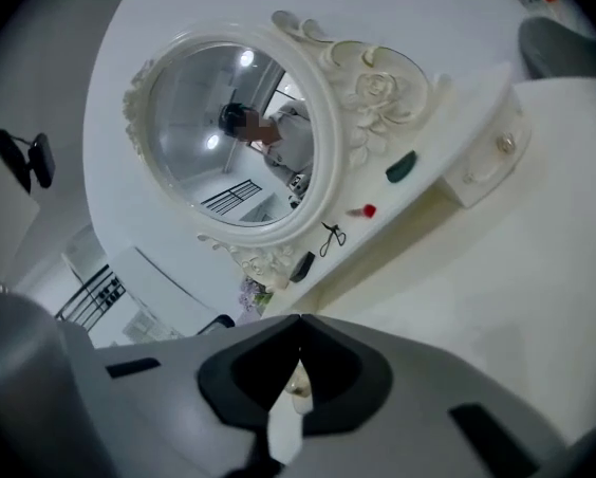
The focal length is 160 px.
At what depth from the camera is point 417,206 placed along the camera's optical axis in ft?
0.827

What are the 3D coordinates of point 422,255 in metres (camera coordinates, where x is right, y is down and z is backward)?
(0.179, 0.024, -0.195)

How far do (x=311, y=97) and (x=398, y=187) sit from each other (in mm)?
200

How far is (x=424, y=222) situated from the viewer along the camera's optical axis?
220mm

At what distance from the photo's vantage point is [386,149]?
9.04 inches

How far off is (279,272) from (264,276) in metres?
0.058

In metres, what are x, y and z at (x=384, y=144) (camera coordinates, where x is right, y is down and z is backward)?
(0.145, -0.159, -0.226)

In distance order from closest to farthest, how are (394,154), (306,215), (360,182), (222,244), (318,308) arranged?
(394,154) < (360,182) < (306,215) < (318,308) < (222,244)

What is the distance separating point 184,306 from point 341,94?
1.275 m

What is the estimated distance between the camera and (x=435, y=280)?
0.155m

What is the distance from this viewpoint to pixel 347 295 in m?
0.311

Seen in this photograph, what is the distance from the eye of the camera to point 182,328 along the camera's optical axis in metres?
0.797

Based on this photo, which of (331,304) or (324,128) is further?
(331,304)

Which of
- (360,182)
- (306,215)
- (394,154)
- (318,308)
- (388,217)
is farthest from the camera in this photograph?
(318,308)

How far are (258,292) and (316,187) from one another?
40.5 cm

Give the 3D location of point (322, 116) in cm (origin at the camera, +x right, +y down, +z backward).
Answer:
(4.0, -19.8, -22.0)

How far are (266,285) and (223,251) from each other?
0.685ft

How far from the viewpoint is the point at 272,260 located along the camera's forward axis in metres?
0.441

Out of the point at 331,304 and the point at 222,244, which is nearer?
the point at 331,304

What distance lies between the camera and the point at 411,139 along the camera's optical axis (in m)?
0.204

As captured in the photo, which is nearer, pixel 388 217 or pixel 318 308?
pixel 388 217

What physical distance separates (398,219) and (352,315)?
20.1cm

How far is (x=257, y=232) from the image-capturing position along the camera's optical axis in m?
0.398
